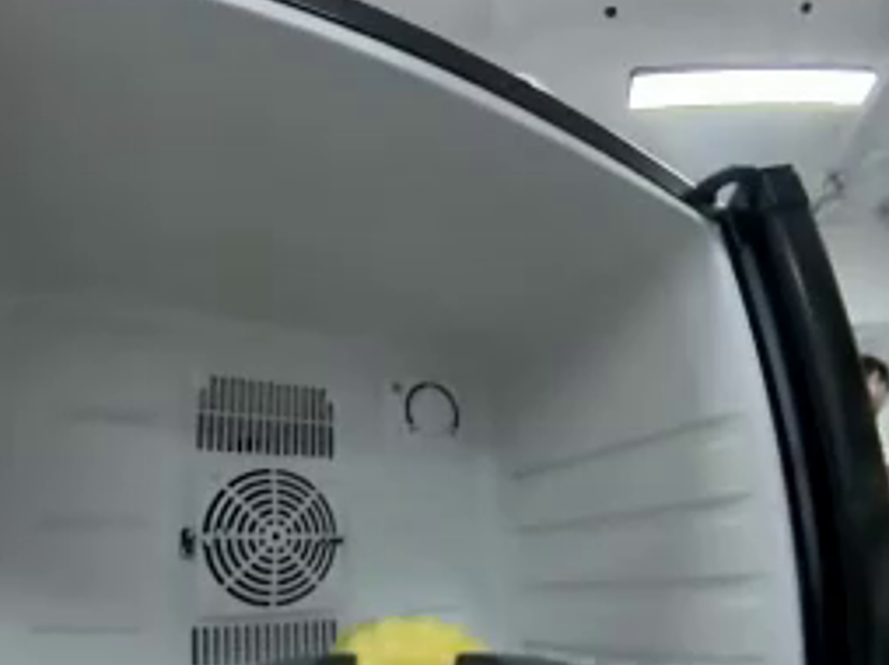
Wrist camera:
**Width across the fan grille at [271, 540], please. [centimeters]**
about 8.3 centimeters

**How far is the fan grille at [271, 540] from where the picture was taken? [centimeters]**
about 30.4 centimeters

